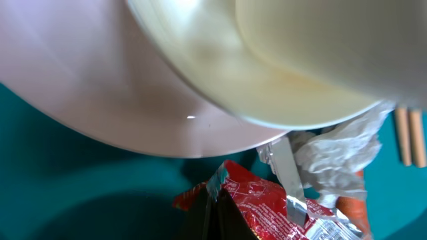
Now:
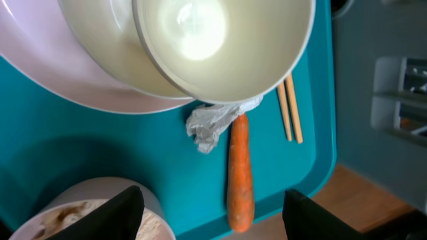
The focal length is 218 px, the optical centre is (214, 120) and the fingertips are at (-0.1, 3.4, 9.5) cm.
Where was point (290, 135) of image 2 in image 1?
[408, 157]
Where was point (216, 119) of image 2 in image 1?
[349, 153]
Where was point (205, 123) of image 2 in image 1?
[334, 160]
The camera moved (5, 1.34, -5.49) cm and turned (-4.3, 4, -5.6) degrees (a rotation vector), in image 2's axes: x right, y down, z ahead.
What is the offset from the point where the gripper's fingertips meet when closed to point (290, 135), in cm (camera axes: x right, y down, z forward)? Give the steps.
In image 1: (408, 157)
Lens distortion: small
Without the rotation = (408, 157) rotated by (4.3, -4, 5.6) degrees = (377, 156)
Disparity in x = 377 - 290 = 87 px
Pixels from centre = 377 - 214 = 163 px
Depth = (focal length · move right - pixels from centre · move ahead) / disparity = (218 · 5 - 163 · (-5.49)) / 87 = (1090 - (-894.87)) / 87 = 1984.87 / 87 = 22.8 cm
Right of the camera = (x - centre x) · depth / focal length = (290 - 214) · 22.8 / 218 = 7.9 cm
Down from the camera = (y - centre y) · depth / focal length = (135 - 120) · 22.8 / 218 = 1.6 cm
From the fingertips = (right, down, depth) - fingertips = (7.9, 1.6, 22.8) - (-0.1, 3.4, 9.5) = (8.0, -1.8, 13.3) cm
Between the fingers? no
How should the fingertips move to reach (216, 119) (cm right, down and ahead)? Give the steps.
In image 1: (349, 153)
Lens distortion: small
Without the rotation = (349, 153) rotated by (4.3, -4, 5.6) degrees = (325, 147)
Disparity in x = 325 - 216 = 109 px
Pixels from centre = 325 - 214 = 111 px
Depth = (focal length · move right - pixels from centre · move ahead) / disparity = (218 · 5 - 111 · (-5.49)) / 109 = (1090 - (-609.39)) / 109 = 1699.39 / 109 = 15.6 cm
Right of the camera = (x - centre x) · depth / focal length = (216 - 214) · 15.6 / 218 = 0.1 cm
Down from the camera = (y - centre y) · depth / focal length = (119 - 120) · 15.6 / 218 = -0.1 cm
From the fingertips = (right, down, depth) - fingertips = (0.1, -0.1, 15.6) - (-0.1, 3.4, 9.5) = (0.2, -3.5, 6.1) cm
Between the fingers? no
